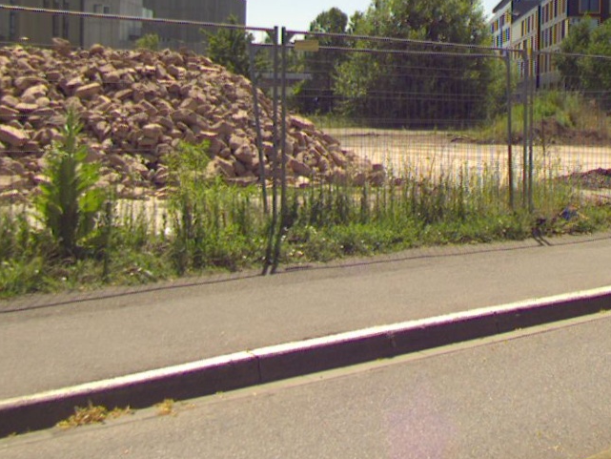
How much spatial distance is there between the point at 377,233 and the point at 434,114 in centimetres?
3835

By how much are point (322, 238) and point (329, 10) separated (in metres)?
49.1

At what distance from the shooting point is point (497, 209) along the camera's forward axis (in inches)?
405

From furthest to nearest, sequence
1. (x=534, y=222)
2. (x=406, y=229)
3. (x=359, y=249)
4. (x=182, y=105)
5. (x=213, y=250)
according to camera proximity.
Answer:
1. (x=182, y=105)
2. (x=534, y=222)
3. (x=406, y=229)
4. (x=359, y=249)
5. (x=213, y=250)

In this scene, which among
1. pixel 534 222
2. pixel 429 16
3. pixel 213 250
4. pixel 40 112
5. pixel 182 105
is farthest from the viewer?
pixel 429 16

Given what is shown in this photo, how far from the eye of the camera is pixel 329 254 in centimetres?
845

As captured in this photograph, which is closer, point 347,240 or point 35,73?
point 347,240

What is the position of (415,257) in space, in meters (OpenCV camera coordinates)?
(0.99, 0.23, 8.57)

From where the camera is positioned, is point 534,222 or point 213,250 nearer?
point 213,250

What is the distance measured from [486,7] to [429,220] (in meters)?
42.2

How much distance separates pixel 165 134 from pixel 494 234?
6.28 meters

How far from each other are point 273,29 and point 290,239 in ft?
6.09

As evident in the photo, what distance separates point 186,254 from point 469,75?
40.1 metres

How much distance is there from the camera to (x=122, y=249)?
7517 mm

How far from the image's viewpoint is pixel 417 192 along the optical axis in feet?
32.4

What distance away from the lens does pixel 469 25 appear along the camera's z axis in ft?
155

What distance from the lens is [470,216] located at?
33.1 ft

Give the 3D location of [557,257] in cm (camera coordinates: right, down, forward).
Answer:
(238, 25, 892)

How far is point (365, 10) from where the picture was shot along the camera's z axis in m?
51.1

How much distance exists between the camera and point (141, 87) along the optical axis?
51.6 ft

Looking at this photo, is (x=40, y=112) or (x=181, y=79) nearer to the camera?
(x=40, y=112)

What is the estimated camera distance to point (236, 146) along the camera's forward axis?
50.3 feet

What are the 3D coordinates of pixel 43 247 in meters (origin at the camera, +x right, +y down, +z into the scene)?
(-1.99, 0.12, 7.39)
